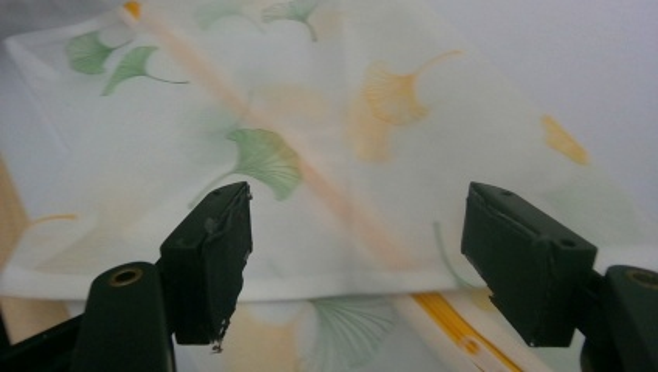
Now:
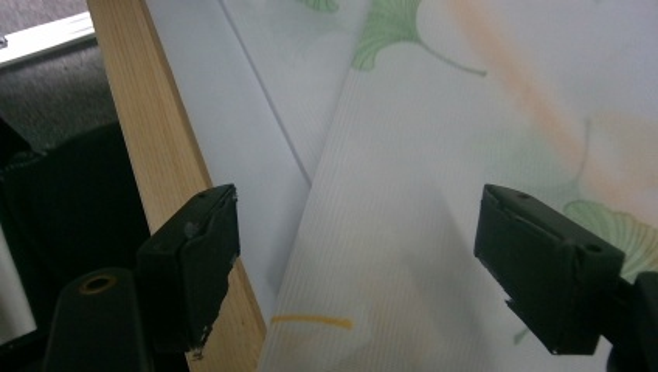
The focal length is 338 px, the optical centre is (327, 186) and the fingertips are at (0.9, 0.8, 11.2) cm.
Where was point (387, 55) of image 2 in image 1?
[123, 85]
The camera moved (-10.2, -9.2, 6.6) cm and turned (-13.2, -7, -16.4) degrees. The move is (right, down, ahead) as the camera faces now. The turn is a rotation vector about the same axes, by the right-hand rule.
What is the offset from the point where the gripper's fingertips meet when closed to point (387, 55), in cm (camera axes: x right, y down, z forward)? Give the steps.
Same point in image 1: (123, 85)
Lens distortion: small
With the camera's turn undone = (123, 85) rotated by (13.2, 7, 16.4) degrees = (204, -51)
Parallax in x = 204 − 387 = -183 px
Pixels from centre = 204 − 327 = -123 px
Depth = (focal length × move right − pixels from centre × move ahead) / parallax = (338 × (-10.2) − (-123) × 6.6) / (-183) = (-3447.6 − (-811.8)) / (-183) = -2635.8 / (-183) = 14.4 cm
Right of the camera = (x − centre x) × depth / focal length = (387 − 327) × 14.4 / 338 = 2.6 cm
Down from the camera = (y − centre y) × depth / focal length = (55 − 186) × 14.4 / 338 = -5.6 cm
Offset = (right, down, depth) − fingertips = (2.6, -5.6, 14.4) − (0.9, 0.8, 11.2) = (1.7, -6.4, 3.2) cm
Between the fingers? no
